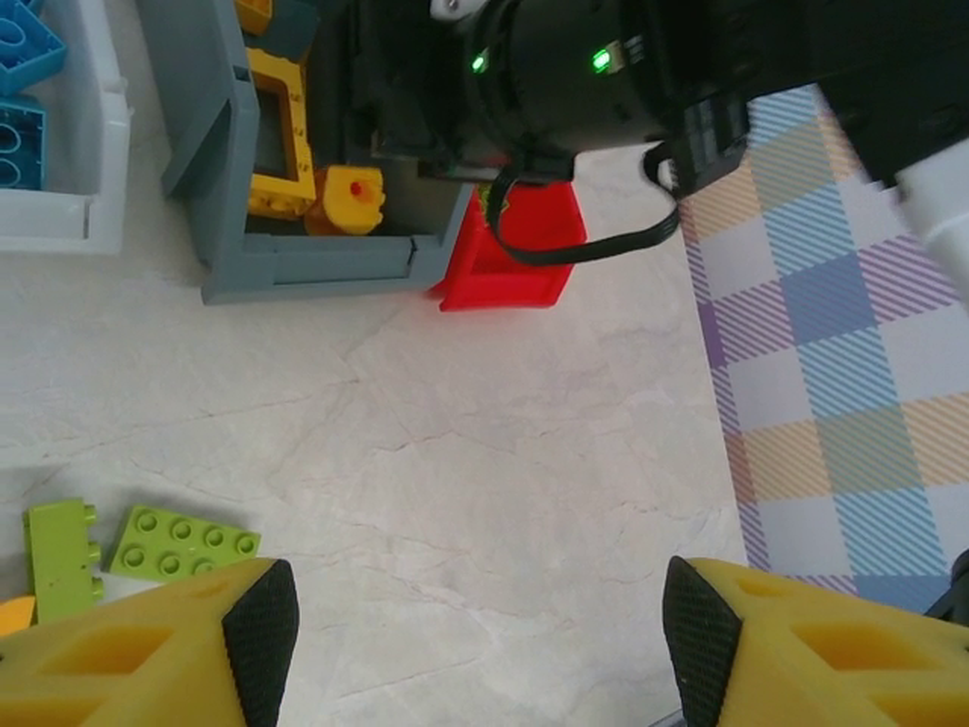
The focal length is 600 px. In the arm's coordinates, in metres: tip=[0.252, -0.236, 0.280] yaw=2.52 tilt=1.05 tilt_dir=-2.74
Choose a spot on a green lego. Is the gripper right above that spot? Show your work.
Green lego: pixel (162, 546)
Where the gripper would land: (106, 599)
Gap right in the picture ≈ 0.015 m
Gap up in the picture ≈ 0.023 m
Picture right, in the arm's axes = (cos(yaw), sin(yaw)) = (cos(2.52), sin(2.52)) = (-0.813, 0.582)
Picture up, in the arm's axes = (-sin(yaw), cos(yaw)) = (-0.582, -0.813)
Move = gap right * picture right + gap up * picture up = 0.015 * (-0.813, 0.582) + 0.023 * (-0.582, -0.813) = (-0.026, -0.010) m
Target = tip + move = (0.252, -0.236) + (-0.026, -0.010) = (0.226, -0.246) m
Length of the move = sqrt((-0.026)^2 + (-0.010)^2) = 0.028 m
Lined up (within 0.02 m)? 0.028 >= 0.02, so no
